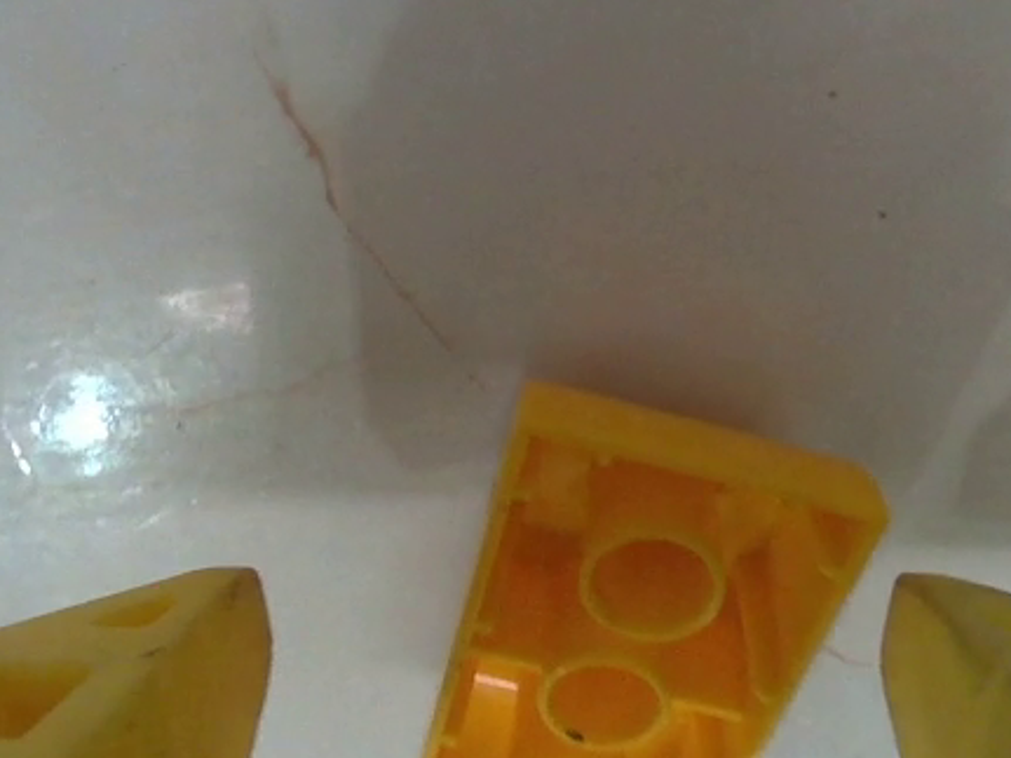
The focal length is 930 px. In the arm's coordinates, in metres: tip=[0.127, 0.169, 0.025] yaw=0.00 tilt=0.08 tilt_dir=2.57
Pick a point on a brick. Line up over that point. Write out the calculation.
Brick: at (643, 665)
Spot straight below the gripper: (580, 618)
Offset right in the picture ≈ 0.007 m
Offset up in the picture ≈ 0.001 m
Picture right, in the arm's axes = (cos(yaw), sin(yaw)) = (cos(0.00), sin(0.00)) = (1.000, 0.000)
Picture up, in the arm's axes = (-sin(yaw), cos(yaw)) = (0.000, 1.000)
Move = offset right * picture right + offset up * picture up = 0.007 * (1.000, 0.000) + 0.001 * (0.000, 1.000) = (0.007, 0.001) m
Target = tip + move = (0.127, 0.169) + (0.007, 0.001) = (0.134, 0.170) m
Length of the move = sqrt(0.007^2 + 0.001^2) = 0.007 m
Already lined up (within 0.02 m)? 0.007 < 0.02, so yes
